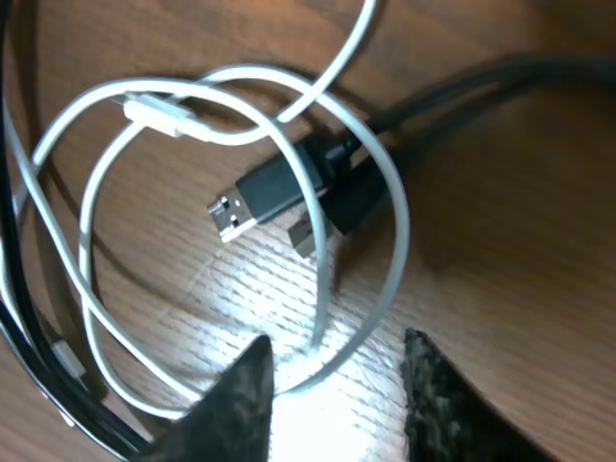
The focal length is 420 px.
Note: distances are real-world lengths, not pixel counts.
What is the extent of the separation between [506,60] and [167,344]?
5.28 inches

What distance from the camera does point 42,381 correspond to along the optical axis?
0.451 ft

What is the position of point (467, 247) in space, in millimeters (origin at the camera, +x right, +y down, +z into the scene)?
(46, 5, 117)

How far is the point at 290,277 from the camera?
0.423 ft

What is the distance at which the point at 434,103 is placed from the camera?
0.370 feet

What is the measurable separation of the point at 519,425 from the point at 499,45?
4.32 inches

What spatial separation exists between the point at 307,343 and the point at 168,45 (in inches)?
3.92

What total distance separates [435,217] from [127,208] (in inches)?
3.79

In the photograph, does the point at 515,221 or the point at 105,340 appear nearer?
the point at 515,221

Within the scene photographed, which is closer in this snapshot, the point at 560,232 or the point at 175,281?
the point at 560,232

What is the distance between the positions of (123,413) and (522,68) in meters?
0.168

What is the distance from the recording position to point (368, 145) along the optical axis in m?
0.114

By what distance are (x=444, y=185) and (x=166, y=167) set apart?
0.084 metres

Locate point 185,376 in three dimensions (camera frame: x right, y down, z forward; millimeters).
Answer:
(-41, 49, 142)

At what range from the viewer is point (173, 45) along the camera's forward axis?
0.411 ft

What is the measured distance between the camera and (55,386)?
0.139 metres

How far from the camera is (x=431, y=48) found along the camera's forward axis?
0.111 metres

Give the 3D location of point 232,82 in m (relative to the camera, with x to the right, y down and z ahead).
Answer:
(-0.022, -0.044, 0.123)

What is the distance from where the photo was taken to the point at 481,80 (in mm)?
109

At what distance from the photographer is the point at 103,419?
5.56 inches

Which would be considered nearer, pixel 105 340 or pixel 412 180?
pixel 412 180
